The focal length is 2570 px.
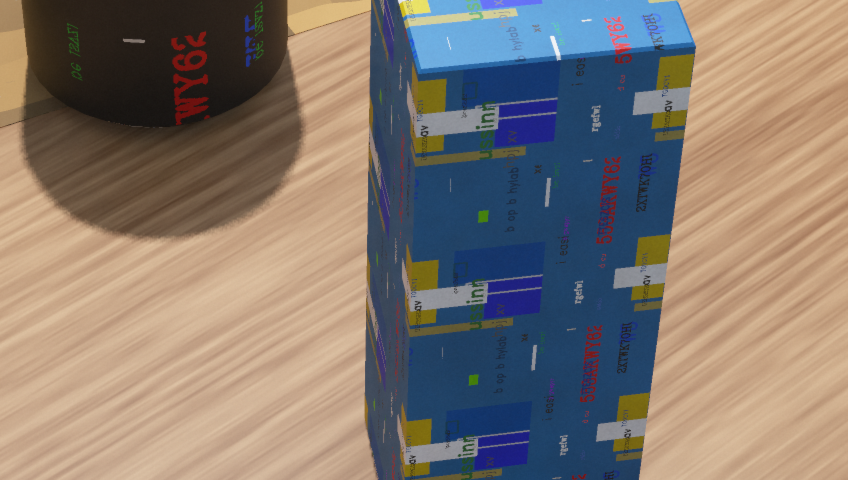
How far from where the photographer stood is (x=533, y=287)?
65.5 cm

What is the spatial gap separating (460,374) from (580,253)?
0.050m

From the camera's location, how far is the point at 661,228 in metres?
0.648

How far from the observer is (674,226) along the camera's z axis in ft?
2.756

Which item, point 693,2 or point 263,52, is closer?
point 263,52

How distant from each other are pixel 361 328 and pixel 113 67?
123 mm

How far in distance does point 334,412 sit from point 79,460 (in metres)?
0.078

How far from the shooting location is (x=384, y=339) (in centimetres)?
71.0

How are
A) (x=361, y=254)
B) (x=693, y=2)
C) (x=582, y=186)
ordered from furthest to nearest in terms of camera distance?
(x=693, y=2)
(x=361, y=254)
(x=582, y=186)

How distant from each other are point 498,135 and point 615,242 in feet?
0.170

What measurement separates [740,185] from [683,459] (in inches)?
4.85

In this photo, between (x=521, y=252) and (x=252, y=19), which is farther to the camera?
(x=252, y=19)

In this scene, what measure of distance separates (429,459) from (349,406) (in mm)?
89

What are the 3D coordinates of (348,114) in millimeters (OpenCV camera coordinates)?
(-26, -43, 875)

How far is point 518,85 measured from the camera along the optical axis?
23.83 inches

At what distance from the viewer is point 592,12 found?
0.614m

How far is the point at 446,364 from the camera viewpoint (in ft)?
2.196

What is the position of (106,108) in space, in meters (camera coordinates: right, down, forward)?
(-0.105, -0.044, 0.855)

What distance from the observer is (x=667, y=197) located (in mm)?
641

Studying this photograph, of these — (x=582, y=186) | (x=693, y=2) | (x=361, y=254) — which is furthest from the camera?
(x=693, y=2)

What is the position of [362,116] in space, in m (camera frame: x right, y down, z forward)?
(-0.021, -0.042, 0.874)

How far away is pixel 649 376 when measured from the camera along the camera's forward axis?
687 mm
